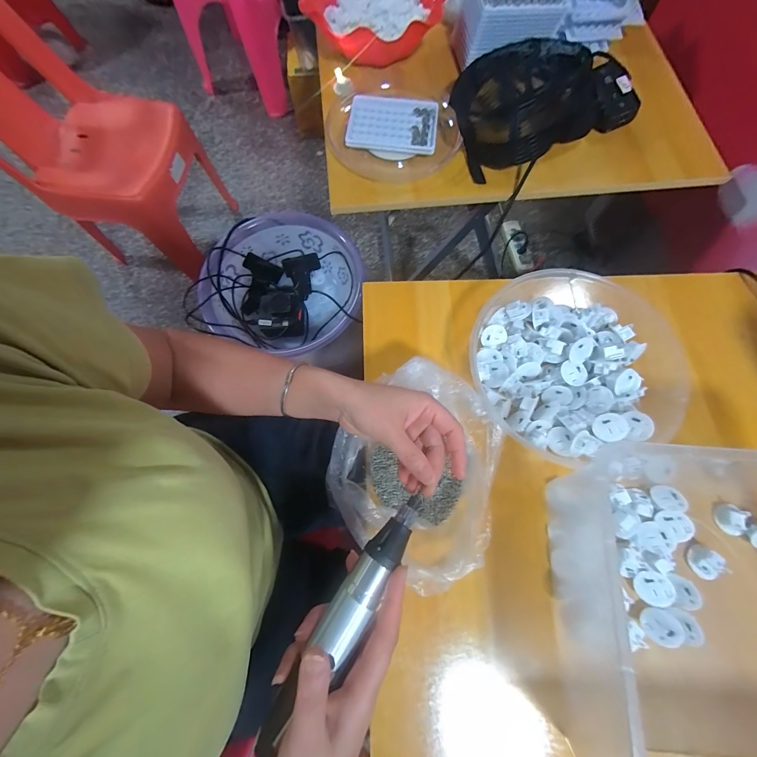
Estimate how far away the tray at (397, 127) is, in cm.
49.6
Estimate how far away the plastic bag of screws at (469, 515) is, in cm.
35.9
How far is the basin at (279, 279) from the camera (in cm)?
64.7
